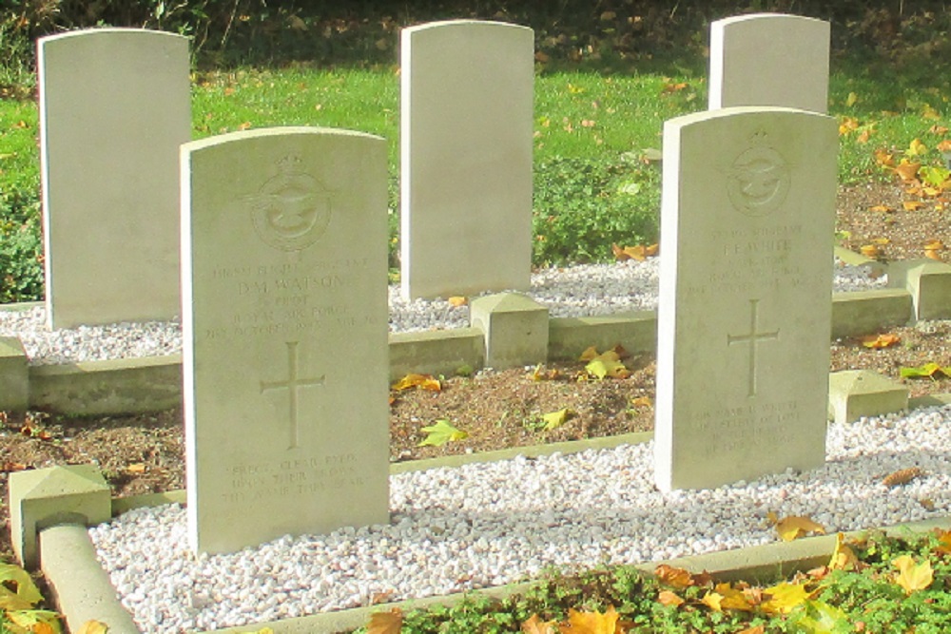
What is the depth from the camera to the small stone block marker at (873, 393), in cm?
638.7
